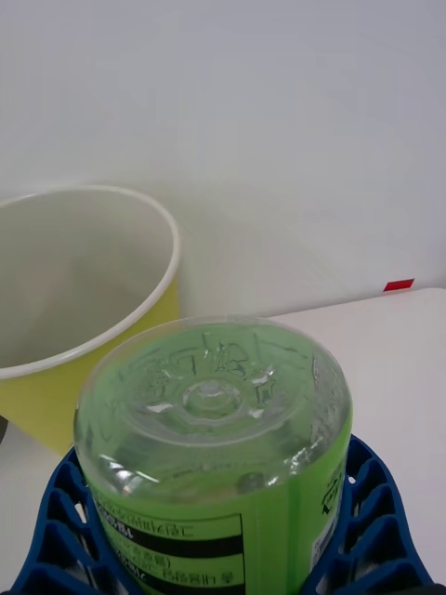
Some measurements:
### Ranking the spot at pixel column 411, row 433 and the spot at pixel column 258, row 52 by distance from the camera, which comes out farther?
The spot at pixel column 411, row 433

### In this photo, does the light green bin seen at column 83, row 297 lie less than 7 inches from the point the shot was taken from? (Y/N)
N

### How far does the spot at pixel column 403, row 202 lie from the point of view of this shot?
17.1 inches

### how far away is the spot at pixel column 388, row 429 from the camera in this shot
15.8 inches

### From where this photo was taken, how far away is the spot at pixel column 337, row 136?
14.1 inches

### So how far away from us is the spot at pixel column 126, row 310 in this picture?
17.0 inches

